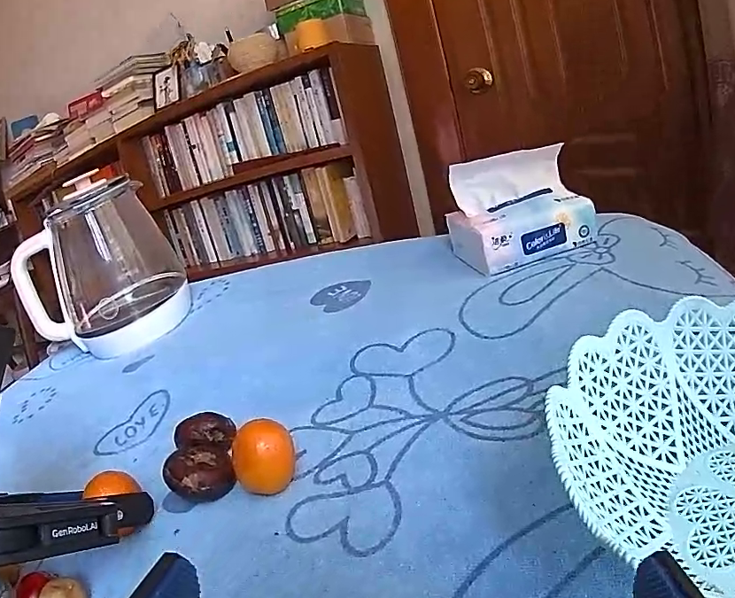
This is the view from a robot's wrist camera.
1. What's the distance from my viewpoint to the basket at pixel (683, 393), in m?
0.239
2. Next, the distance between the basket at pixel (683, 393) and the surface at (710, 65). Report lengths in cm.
102.6
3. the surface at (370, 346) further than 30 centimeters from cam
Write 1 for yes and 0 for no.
1
